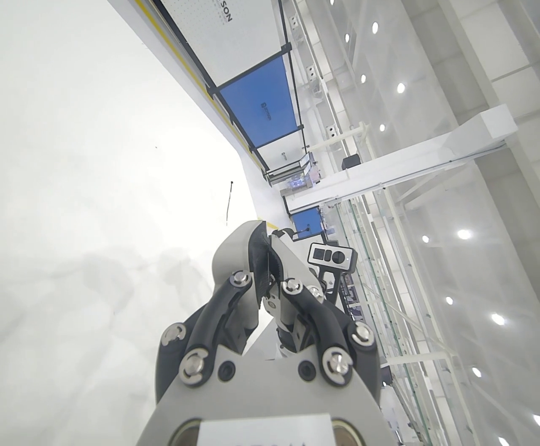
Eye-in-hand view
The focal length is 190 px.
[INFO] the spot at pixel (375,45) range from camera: 333 cm
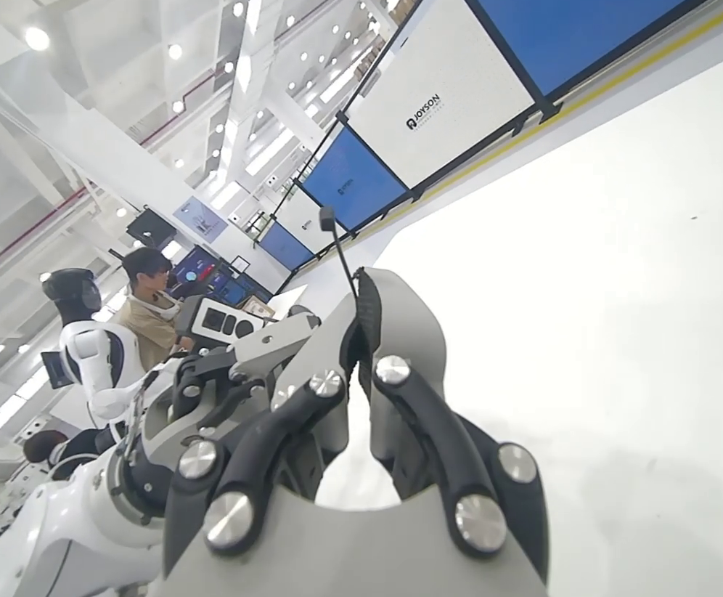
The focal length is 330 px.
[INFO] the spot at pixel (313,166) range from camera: 321 cm
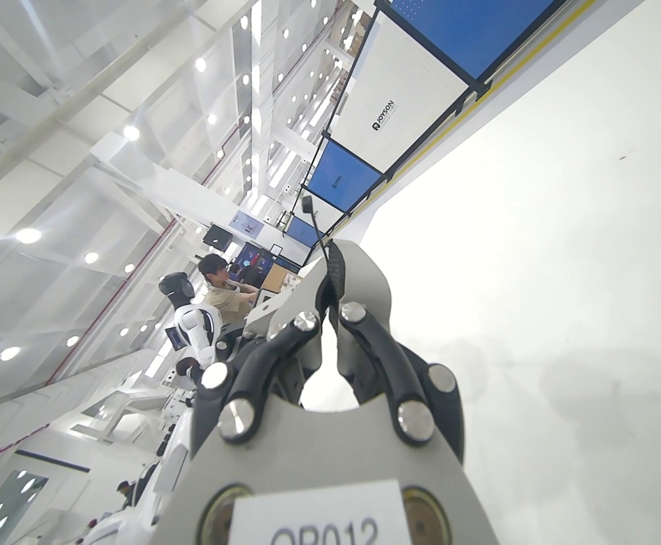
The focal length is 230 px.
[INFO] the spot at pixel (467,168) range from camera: 38 cm
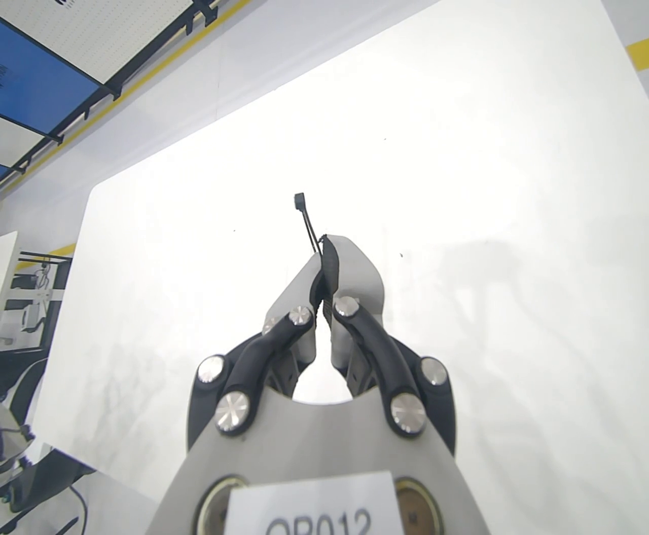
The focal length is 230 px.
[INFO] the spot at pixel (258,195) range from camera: 34 cm
